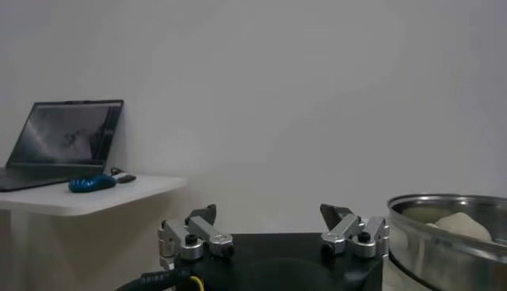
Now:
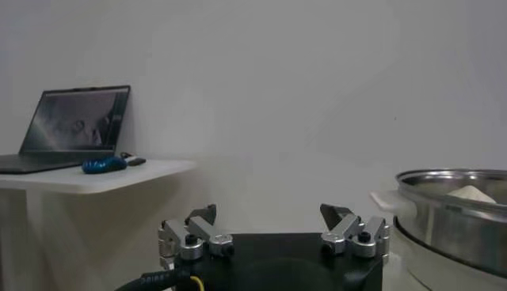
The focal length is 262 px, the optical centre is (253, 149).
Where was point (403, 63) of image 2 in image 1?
[396, 85]
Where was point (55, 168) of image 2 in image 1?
[41, 184]
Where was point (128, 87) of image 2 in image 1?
[121, 101]
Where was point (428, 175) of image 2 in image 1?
[419, 200]
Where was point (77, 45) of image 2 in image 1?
[71, 57]
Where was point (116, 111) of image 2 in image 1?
[107, 126]
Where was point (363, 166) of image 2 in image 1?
[355, 186]
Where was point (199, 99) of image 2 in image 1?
[192, 115]
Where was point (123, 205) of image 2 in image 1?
[112, 221]
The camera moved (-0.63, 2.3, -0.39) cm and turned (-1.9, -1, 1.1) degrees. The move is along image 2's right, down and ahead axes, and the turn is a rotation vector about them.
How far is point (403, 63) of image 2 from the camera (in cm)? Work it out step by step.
In image 1: (396, 85)
Lens distortion: small
With the camera's turn undone = (396, 85) rotated by (1.9, 1, -1.1) degrees = (402, 72)
Shift in y = 72 - 63 = 9 px, too small to triangulate
Depth ≈ 59.3 cm
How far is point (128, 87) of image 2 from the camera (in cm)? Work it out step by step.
In image 1: (121, 101)
Lens distortion: small
With the camera's turn undone = (121, 101) rotated by (1.9, 1, -1.1) degrees = (125, 95)
Shift in y = 95 - 87 = 8 px, too small to triangulate
Depth ≈ 72.5 cm
